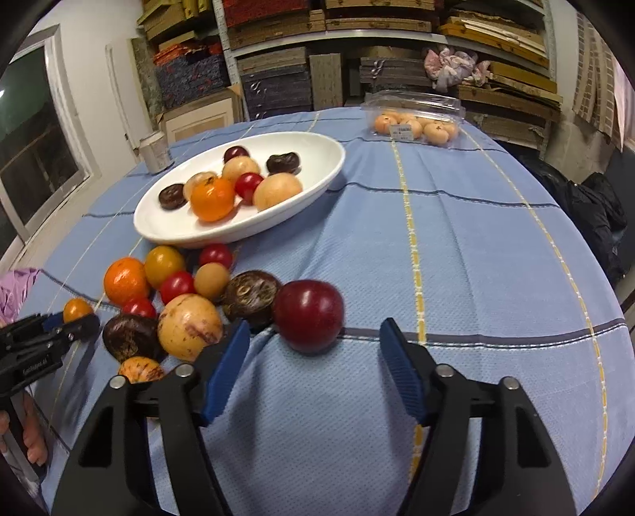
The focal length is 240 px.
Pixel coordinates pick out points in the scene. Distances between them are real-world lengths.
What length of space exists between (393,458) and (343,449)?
0.027 meters

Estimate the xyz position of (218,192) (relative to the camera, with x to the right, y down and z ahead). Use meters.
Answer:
(-0.090, -0.065, 0.210)

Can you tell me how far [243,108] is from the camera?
1.169m

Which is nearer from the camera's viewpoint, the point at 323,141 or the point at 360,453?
the point at 360,453

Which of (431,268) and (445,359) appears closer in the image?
(445,359)

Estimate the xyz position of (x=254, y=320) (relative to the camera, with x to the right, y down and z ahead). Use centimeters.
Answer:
(-3.6, 3.6, 14.2)

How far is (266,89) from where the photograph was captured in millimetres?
1107

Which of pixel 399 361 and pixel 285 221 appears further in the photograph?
pixel 285 221

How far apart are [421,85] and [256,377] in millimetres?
1398

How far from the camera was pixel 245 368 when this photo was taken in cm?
13.4

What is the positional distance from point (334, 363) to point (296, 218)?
0.142 meters

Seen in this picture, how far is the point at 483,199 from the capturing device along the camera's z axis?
0.216 m

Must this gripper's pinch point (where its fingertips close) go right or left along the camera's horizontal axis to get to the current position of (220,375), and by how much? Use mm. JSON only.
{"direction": "left", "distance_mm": 34}

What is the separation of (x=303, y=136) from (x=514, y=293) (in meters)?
0.316

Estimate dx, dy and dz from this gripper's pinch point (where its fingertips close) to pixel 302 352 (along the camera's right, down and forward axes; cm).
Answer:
(-0.8, 1.8, 1.0)

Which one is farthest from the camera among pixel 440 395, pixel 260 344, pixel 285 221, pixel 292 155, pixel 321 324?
pixel 292 155

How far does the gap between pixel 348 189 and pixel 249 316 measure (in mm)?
166

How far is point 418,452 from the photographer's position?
8.7 centimetres

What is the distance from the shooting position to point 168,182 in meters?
0.291

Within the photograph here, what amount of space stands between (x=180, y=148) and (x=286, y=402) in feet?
2.199

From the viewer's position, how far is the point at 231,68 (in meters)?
1.013

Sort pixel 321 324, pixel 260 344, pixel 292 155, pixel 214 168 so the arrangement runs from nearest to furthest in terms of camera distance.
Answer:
pixel 321 324 → pixel 260 344 → pixel 292 155 → pixel 214 168

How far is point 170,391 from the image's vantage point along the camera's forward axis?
0.060 m

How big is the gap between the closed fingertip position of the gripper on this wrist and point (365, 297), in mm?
47

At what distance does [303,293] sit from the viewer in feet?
0.407

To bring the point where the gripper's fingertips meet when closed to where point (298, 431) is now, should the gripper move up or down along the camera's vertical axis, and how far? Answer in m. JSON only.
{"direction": "down", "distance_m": 0.053}

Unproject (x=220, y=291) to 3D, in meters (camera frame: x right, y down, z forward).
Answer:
(-0.064, 0.021, 0.159)
